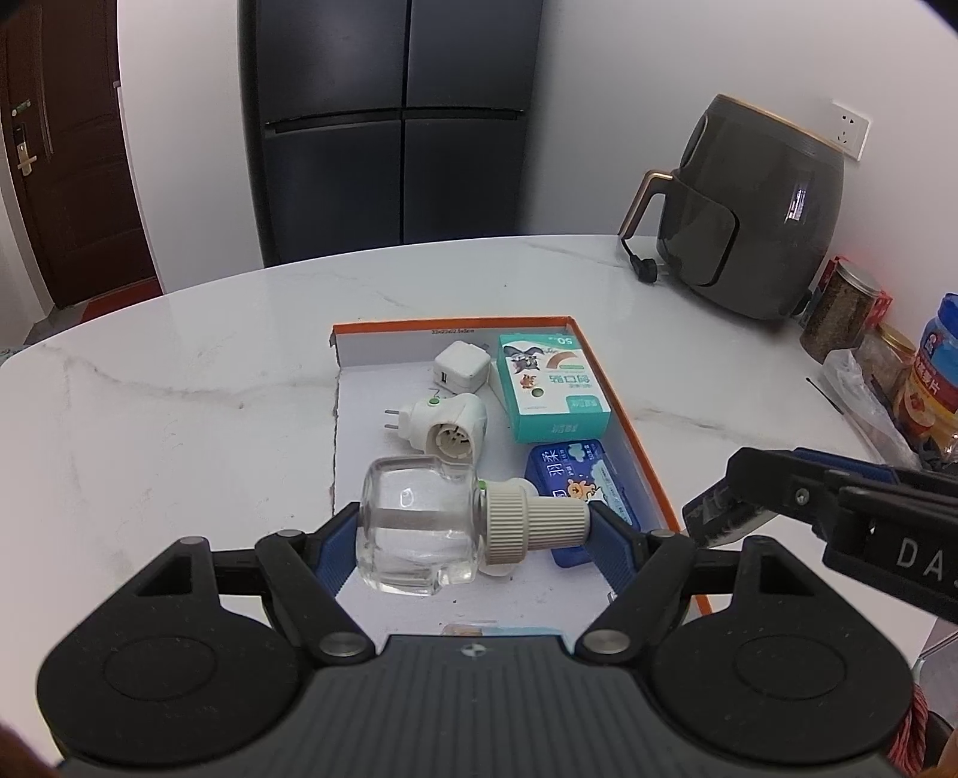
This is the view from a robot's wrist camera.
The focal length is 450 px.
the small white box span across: 4.7 cm
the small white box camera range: 38.3 cm
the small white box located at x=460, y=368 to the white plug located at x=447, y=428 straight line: 8.7 cm
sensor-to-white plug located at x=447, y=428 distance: 31.1 cm
